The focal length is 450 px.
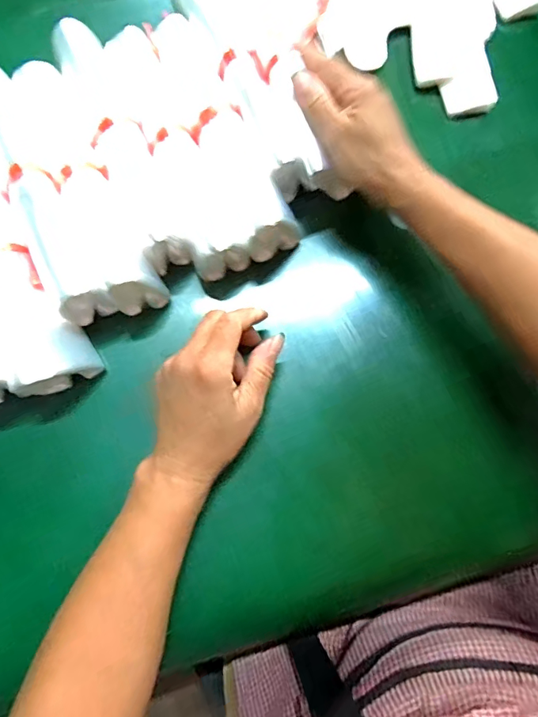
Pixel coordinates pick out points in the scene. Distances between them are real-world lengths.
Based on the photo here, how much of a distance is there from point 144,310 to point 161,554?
0.179 meters

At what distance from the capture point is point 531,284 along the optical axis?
0.268 metres

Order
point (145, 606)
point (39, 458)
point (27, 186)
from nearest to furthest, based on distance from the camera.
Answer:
point (145, 606), point (27, 186), point (39, 458)

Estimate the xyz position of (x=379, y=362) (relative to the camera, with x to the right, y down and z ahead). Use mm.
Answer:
(87, 2, 356)

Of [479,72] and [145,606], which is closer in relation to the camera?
[145,606]

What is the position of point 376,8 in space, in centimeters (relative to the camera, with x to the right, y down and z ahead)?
(9.9, -32.5, 39.8)

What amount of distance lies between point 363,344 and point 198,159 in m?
0.194

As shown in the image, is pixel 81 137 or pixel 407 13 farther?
pixel 407 13

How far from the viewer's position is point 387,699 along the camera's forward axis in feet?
1.147

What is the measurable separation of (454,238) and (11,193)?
1.013ft

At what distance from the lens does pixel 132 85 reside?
0.344 m

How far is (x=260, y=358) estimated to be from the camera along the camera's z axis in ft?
1.025

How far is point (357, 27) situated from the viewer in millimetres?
394

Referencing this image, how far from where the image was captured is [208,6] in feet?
1.158

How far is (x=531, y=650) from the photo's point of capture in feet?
1.193

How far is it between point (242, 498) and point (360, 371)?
0.132 m

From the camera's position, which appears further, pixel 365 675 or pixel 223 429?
pixel 365 675

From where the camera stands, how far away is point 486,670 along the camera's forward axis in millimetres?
345

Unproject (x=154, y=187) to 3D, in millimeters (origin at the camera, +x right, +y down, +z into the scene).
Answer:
(-87, -132, 332)

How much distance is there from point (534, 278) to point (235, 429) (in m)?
0.206

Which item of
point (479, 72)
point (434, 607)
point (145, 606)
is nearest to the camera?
point (145, 606)

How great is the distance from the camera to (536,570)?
455mm
